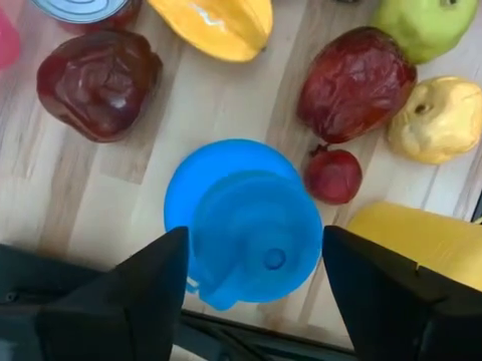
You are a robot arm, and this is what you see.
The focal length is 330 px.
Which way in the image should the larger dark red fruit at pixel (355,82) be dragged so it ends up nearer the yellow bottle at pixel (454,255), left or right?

Right

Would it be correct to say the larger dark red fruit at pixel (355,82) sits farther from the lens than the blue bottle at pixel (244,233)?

Yes

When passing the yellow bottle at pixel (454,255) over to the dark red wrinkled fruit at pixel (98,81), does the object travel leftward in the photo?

Yes

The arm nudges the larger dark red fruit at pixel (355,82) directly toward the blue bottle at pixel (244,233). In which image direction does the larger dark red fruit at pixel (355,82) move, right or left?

Left

